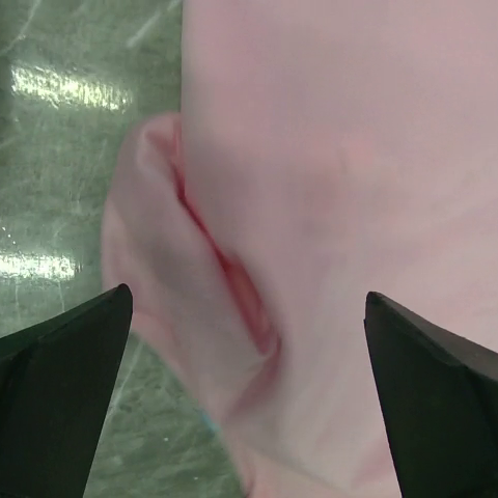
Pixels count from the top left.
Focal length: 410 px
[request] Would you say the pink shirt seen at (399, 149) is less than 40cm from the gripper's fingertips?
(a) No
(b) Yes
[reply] (b)
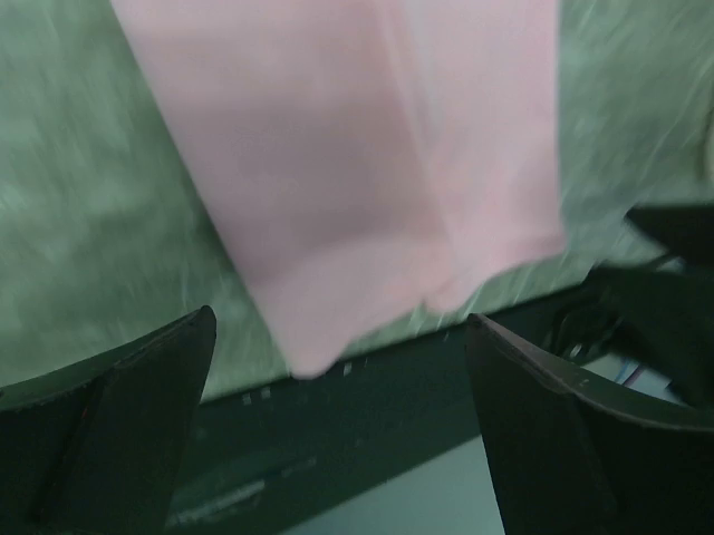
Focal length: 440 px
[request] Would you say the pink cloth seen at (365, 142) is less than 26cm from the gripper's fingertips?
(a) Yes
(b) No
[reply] (a)
